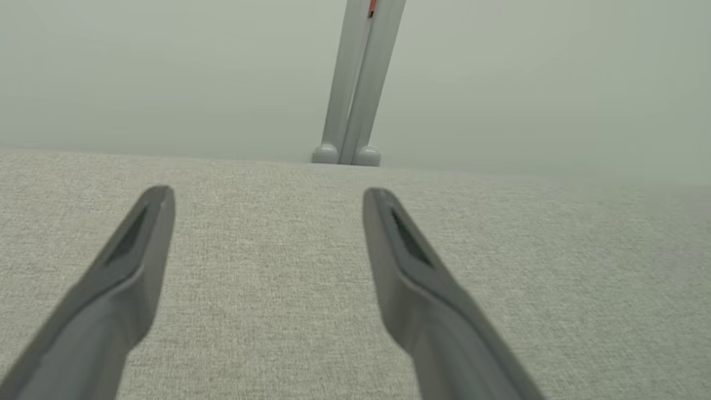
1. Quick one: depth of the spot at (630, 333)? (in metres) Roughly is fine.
approx. 0.31 metres
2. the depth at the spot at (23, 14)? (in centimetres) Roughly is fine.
approx. 53 centimetres
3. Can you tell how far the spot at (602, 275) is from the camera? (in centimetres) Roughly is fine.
approx. 36 centimetres
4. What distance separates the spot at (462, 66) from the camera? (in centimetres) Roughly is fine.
approx. 72 centimetres
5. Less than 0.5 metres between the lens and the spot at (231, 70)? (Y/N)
N
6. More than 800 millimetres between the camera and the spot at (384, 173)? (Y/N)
N
